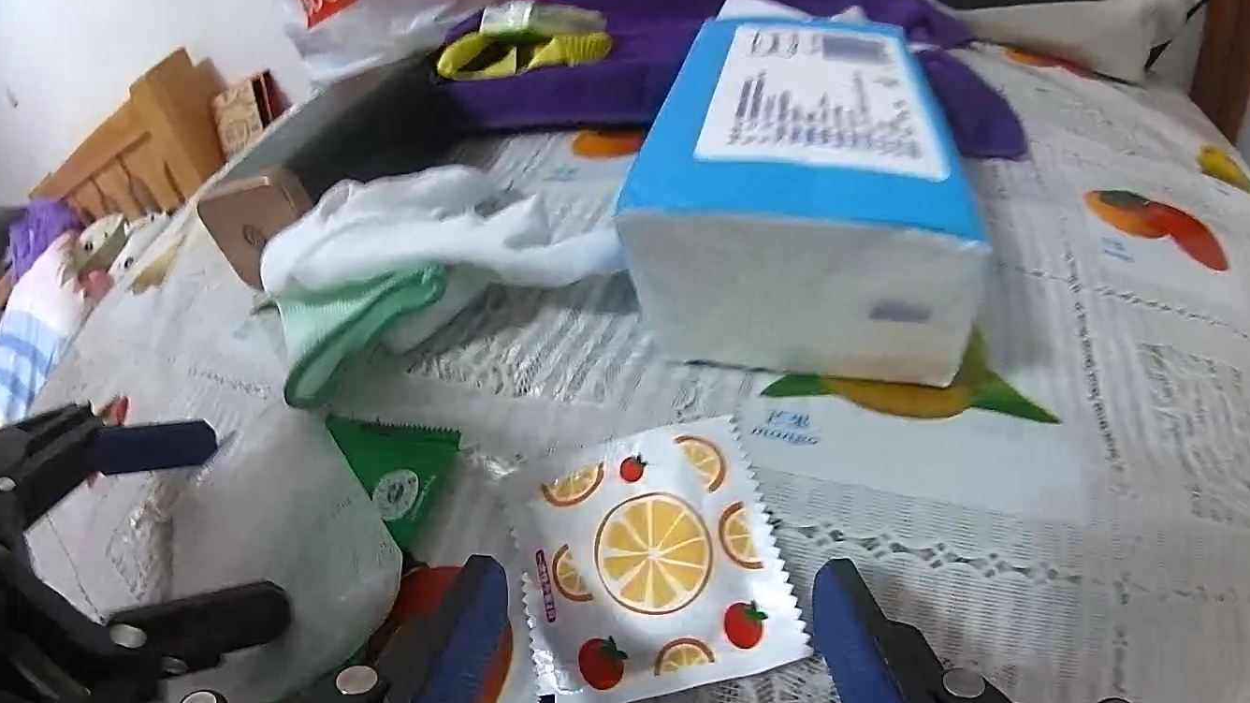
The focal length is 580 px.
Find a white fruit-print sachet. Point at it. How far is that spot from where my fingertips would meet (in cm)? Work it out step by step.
Where the fingertips would meet: at (665, 577), depth: about 12.9 cm
White fruit-print sachet: at (656, 582), depth: about 13.0 cm
Ahead = object depth - fingertip depth = 13.0 - 12.9 = 0.1 cm
Right of the fingertips: about -0.2 cm
Down from the fingertips: about 0.2 cm
Distance = sqrt(ahead^2 + right^2 + down^2) = sqrt(0.1^2 + (-0.2)^2 + 0.2^2) = 0.3 cm
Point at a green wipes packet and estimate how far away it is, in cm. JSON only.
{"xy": [401, 463], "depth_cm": 15.9}
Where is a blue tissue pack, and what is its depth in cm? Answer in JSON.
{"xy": [801, 223], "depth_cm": 11.8}
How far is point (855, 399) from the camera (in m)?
0.15
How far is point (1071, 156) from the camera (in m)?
0.22
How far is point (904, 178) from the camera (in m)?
0.12
